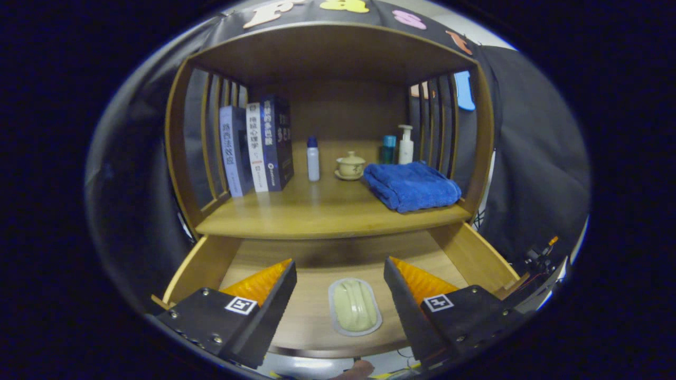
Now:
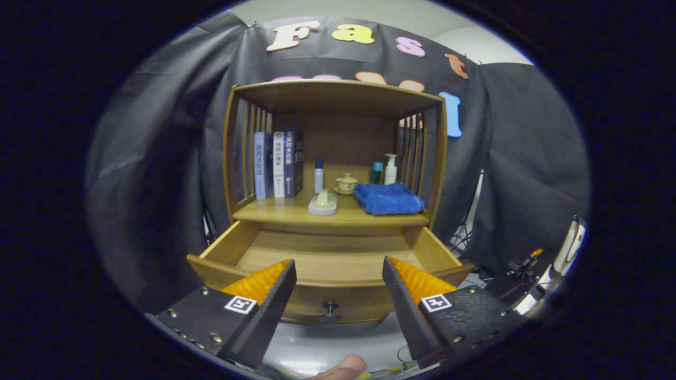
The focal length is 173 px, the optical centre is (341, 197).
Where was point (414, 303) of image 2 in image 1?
on the gripper
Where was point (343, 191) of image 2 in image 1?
[347, 176]
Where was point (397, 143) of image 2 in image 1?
[411, 115]
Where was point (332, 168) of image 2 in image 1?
[330, 146]
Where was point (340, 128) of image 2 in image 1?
[336, 96]
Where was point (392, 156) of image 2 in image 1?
[407, 128]
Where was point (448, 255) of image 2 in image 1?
[501, 264]
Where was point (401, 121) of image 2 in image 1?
[414, 88]
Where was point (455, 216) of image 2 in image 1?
hidden
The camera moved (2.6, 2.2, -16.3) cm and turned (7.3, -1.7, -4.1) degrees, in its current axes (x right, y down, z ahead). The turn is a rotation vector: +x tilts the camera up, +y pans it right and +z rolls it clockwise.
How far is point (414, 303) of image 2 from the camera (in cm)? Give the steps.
In image 1: it moves with the camera, so can't triangulate
Depth: about 7.3 cm
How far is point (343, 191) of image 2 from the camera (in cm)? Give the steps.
In image 1: (347, 176)
Lens distortion: small
Without the rotation = (347, 176) rotated by (-7.3, 1.7, 4.1) degrees = (353, 199)
Disparity in x = 353 - 343 = 10 px
Pixels from centre = 353 - 341 = 12 px
Depth = (focal length * move right - pixels from centre * move ahead) / disparity = (173 * 2.6 - 12 * (-16.3)) / 10 = (449.8 - (-195.6)) / 10 = 645.4 / 10 = 64.5 cm
